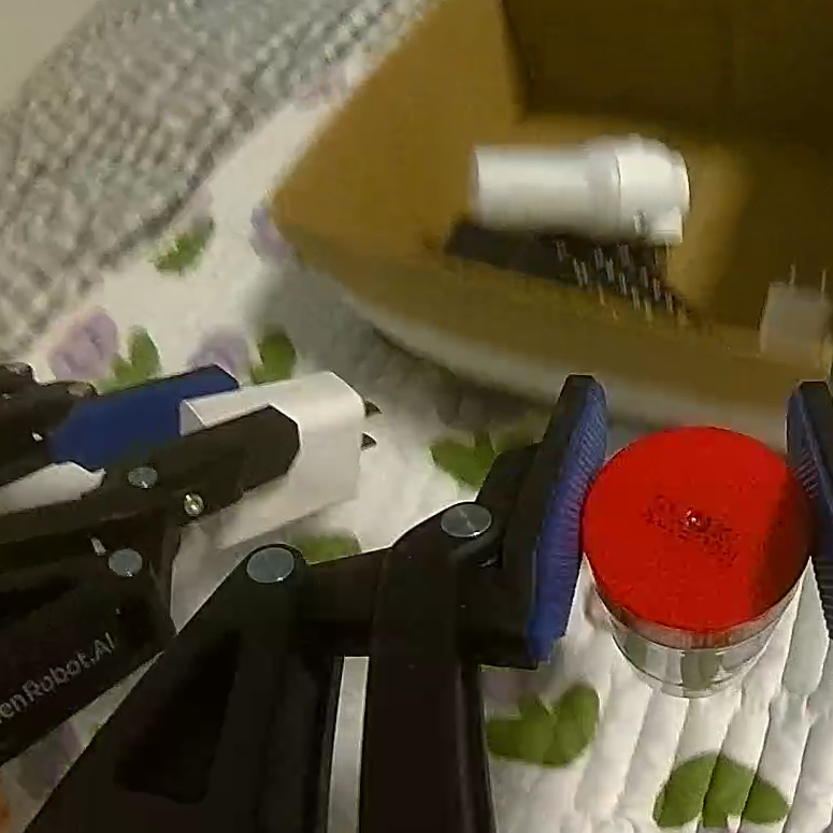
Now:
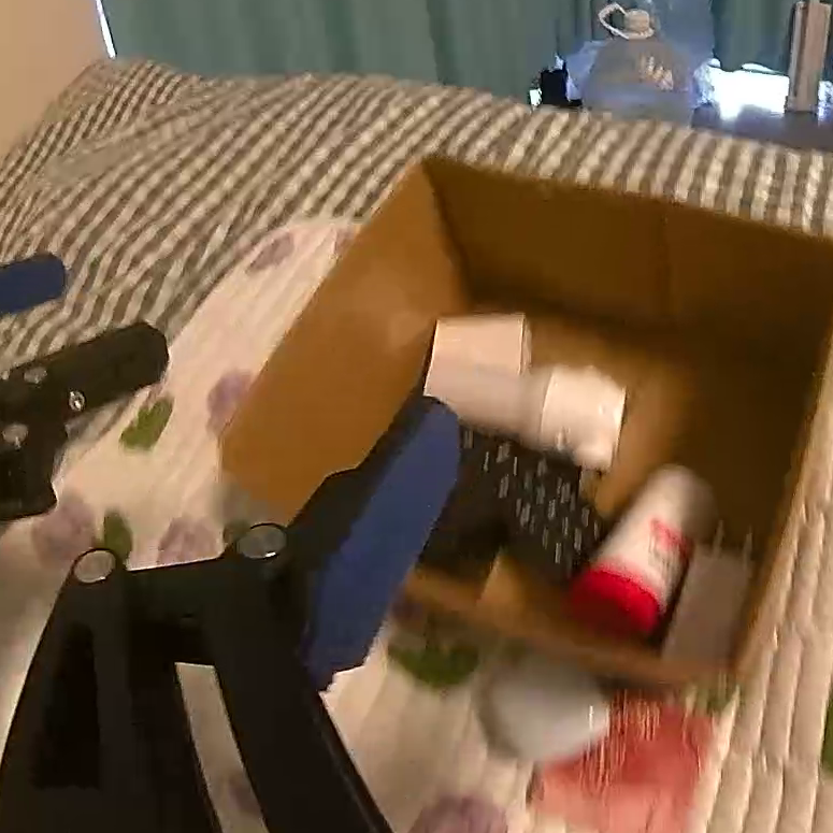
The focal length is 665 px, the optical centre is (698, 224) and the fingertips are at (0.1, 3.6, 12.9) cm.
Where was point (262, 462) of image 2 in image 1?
[329, 212]
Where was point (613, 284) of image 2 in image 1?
[673, 73]
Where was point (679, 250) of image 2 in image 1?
[743, 23]
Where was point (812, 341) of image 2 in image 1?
out of view
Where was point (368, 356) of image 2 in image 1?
[426, 147]
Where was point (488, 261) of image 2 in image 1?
[544, 64]
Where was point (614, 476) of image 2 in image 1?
[683, 253]
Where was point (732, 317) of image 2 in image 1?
[794, 98]
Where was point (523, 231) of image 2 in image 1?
[584, 24]
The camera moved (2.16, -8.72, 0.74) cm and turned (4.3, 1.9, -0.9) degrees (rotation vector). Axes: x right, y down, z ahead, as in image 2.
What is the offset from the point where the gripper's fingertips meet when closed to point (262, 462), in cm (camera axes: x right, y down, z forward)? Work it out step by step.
In image 1: (329, 212)
Lens distortion: too large to triangulate
Estimated depth ~ 22.6 cm
Right of the camera ~ -18.7 cm
Down from the camera ~ 10.2 cm
Offset = (right, down, depth) - fingertips = (-18.7, 10.2, 22.6) - (0.1, 3.6, 12.9) = (-18.8, 6.6, 9.7) cm
Between the fingers? no
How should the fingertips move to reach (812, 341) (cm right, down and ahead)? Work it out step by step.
In image 1: out of view, so can't triangulate
Estimated depth ~ 32.7 cm
Right of the camera ~ 5.7 cm
Down from the camera ~ 5.9 cm
Offset = (right, down, depth) - fingertips = (5.7, 5.9, 32.7) - (0.1, 3.6, 12.9) = (5.6, 2.3, 19.8) cm
Between the fingers? no
